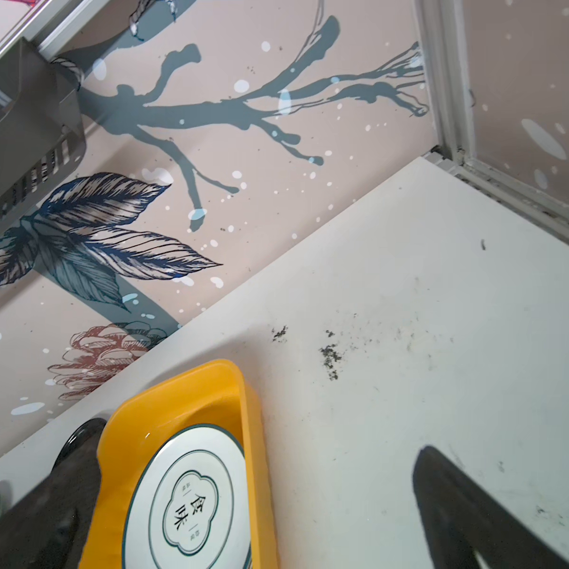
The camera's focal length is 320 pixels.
Query: For alignment with the yellow plastic bin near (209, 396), what lateral step should the arm take, in cm? Round it. Use signs: + is left.
Result: +7
Query: What's the remaining forward stroke to the yellow plastic bin, in cm? Round it.
Result: 29
